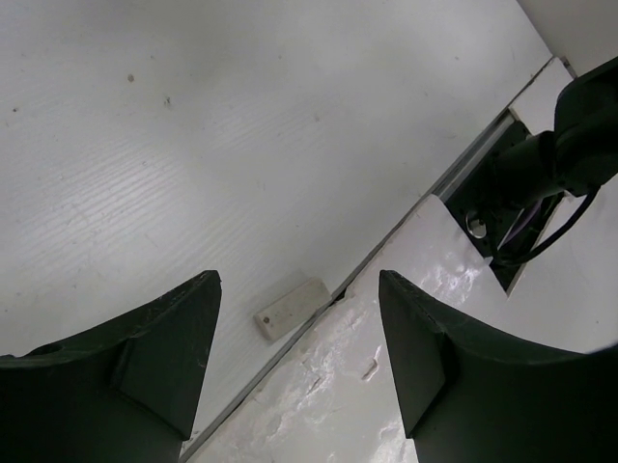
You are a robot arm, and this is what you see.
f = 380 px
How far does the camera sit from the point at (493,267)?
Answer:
roughly 378 millimetres
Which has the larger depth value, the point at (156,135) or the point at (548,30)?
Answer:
the point at (548,30)
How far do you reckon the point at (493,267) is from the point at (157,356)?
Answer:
roughly 363 millimetres
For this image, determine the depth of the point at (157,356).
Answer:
roughly 90 millimetres
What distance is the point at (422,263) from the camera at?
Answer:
roughly 332 millimetres
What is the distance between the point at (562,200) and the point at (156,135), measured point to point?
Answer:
roughly 474 millimetres
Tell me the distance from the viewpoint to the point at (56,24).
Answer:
roughly 240 millimetres
